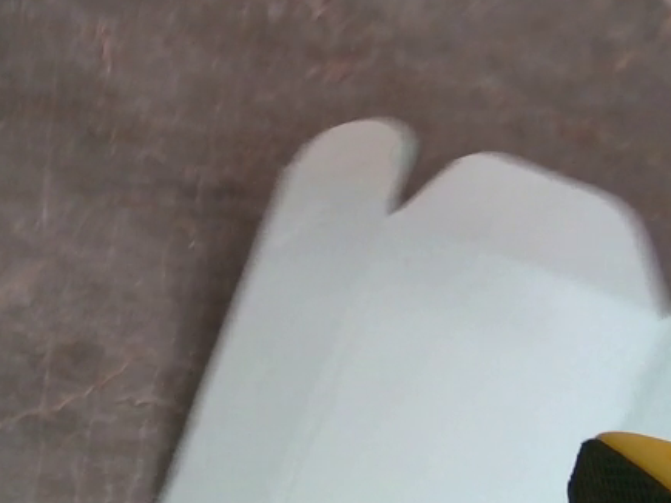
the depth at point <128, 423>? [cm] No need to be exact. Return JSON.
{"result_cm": 23}
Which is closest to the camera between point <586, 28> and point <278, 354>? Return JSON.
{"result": "point <278, 354>"}
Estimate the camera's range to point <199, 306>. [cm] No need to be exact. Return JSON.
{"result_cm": 25}
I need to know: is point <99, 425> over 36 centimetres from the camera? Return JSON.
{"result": false}
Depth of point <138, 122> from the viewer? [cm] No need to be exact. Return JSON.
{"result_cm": 24}
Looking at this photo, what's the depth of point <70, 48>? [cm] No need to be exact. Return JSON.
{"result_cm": 23}
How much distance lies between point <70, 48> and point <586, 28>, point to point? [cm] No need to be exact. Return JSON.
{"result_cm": 34}
